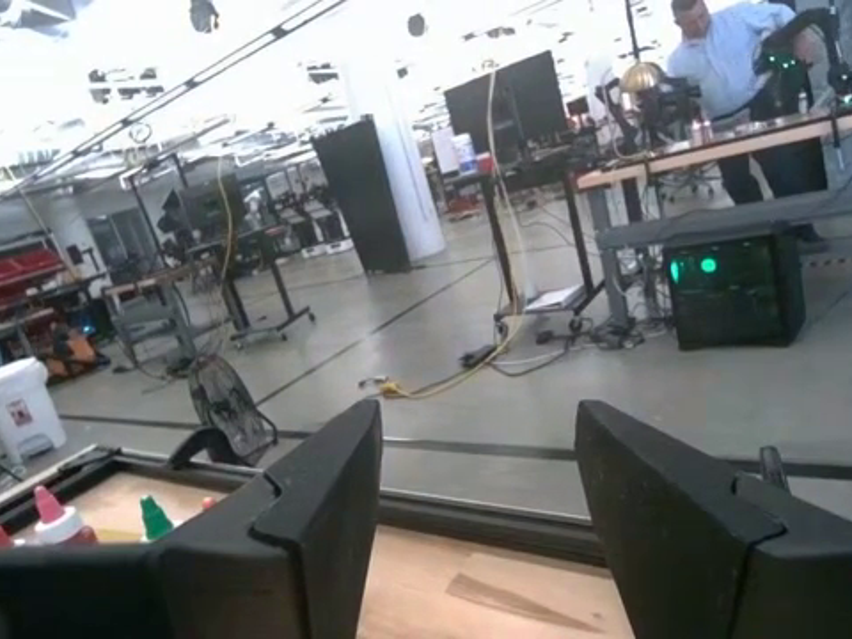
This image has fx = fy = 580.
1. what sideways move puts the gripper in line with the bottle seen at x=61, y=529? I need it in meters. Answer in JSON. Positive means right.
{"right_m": -0.266}
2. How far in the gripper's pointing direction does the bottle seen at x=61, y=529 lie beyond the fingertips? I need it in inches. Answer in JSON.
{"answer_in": 8.9}
